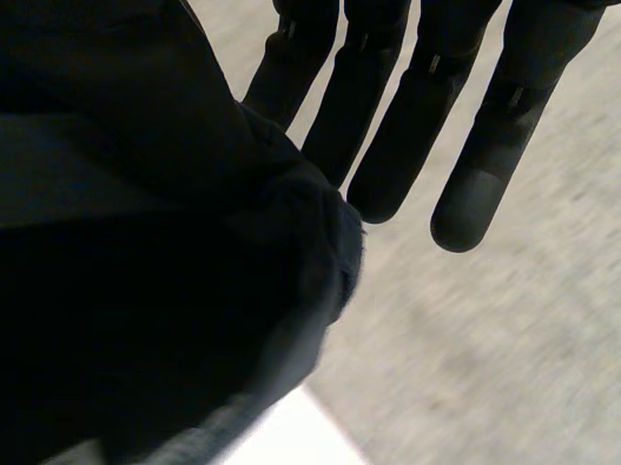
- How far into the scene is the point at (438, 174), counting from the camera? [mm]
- 509 millimetres.
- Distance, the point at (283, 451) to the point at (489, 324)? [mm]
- 251 millimetres.
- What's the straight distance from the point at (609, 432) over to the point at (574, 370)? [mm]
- 71 millimetres.
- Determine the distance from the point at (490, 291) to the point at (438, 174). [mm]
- 138 millimetres.
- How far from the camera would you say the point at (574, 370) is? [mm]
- 477 millimetres.
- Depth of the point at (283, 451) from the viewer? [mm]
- 428 millimetres.
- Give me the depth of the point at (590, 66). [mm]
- 474 millimetres.
